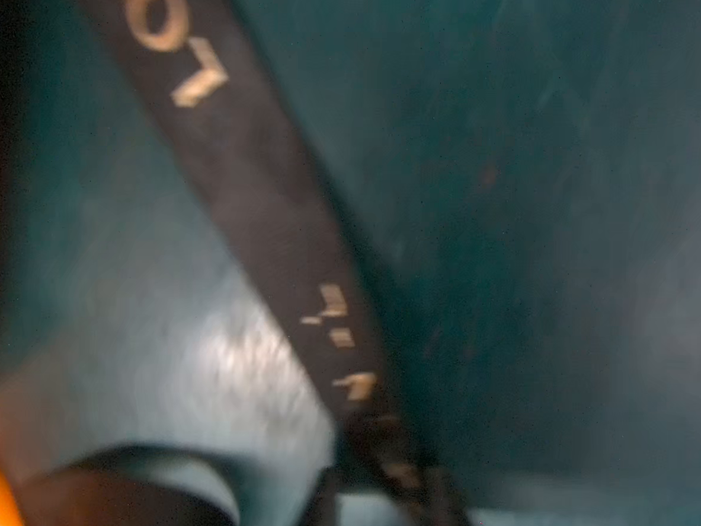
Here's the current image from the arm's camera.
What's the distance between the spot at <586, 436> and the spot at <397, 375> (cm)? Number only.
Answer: 4.4
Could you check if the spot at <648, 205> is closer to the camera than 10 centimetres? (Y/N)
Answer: Y
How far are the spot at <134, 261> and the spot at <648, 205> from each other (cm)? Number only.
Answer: 10.5
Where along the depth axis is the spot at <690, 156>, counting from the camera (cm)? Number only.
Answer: 6.8
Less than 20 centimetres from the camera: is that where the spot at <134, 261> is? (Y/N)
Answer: Y
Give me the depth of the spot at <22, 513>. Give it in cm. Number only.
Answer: 11.6
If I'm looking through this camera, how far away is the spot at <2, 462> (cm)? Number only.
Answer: 11.6
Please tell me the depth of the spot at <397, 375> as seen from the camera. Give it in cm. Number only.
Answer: 8.9
